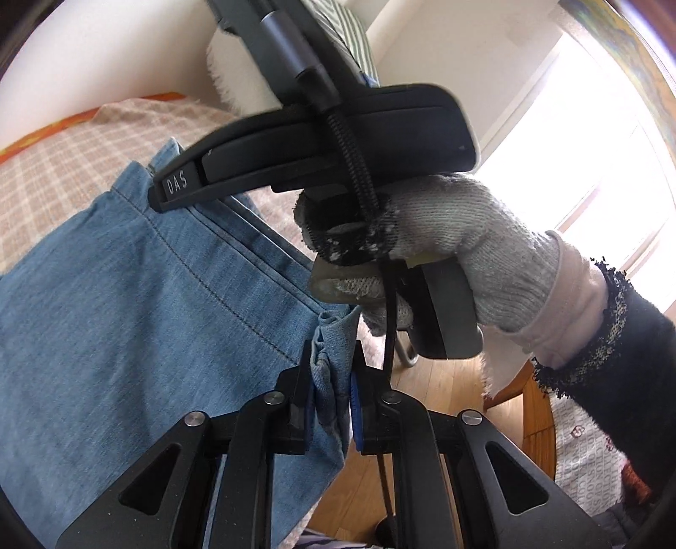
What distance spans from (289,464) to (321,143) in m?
0.149

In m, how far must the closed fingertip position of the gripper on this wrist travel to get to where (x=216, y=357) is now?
0.077

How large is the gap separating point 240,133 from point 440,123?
62mm

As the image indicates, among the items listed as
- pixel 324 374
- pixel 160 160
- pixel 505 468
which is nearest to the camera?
pixel 505 468

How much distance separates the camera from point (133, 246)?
0.151 meters

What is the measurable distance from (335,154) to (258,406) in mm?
81

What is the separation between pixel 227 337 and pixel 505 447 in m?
0.154

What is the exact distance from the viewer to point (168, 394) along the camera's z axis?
127mm

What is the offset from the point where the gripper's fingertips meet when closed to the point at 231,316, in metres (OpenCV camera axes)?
(-0.066, -0.012, 0.027)

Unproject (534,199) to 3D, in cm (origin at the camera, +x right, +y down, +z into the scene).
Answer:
(115.7, -46.3, 112.1)

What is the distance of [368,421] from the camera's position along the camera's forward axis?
69mm

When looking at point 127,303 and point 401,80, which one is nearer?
point 127,303

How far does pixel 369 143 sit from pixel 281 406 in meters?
0.085

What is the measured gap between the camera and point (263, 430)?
6.0 cm

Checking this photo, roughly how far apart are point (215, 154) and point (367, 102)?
0.170 ft

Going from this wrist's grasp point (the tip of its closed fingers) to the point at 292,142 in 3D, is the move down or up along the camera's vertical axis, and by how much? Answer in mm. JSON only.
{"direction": "up", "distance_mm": 77}

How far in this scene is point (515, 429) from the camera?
2.511ft

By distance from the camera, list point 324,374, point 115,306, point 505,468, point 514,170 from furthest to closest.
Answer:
point 514,170 → point 115,306 → point 324,374 → point 505,468

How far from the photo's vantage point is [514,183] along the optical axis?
3.715 ft

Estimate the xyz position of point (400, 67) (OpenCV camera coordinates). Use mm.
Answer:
(311, -1007, 895)

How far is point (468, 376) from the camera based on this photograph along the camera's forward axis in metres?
0.833

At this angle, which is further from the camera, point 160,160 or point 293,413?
point 160,160

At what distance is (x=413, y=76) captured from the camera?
2.971 ft

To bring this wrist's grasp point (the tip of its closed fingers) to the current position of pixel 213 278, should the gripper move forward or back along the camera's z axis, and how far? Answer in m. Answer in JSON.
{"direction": "forward", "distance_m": 0.031}

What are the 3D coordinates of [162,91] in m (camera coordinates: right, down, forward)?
(-0.404, -0.443, 0.386)

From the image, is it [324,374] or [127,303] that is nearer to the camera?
[324,374]

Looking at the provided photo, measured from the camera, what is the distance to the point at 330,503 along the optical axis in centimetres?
38.5
